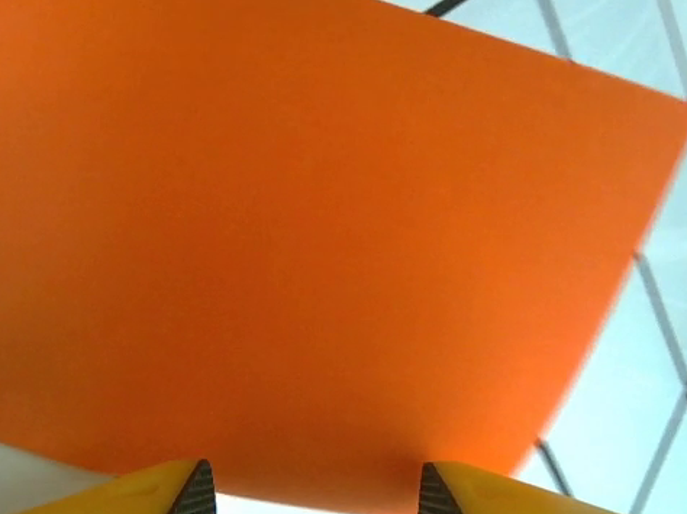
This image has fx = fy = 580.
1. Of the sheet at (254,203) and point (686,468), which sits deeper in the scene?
Point (686,468).
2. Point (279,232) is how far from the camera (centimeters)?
Roughly 9.4 cm.
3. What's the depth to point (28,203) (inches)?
Roughly 3.4 in.
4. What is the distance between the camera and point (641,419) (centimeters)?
Roughly 23.5 cm.
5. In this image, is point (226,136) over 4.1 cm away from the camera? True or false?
True.
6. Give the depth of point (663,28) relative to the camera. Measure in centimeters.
Roughly 27.4 cm.
